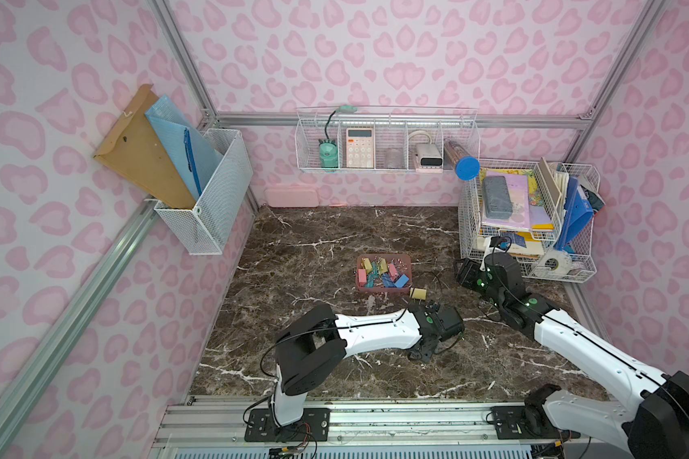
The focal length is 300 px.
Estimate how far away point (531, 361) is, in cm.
84.8
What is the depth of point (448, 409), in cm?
77.9
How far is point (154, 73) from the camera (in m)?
0.739
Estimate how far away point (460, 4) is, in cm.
75.7
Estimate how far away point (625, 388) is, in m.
0.433
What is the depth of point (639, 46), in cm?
78.8
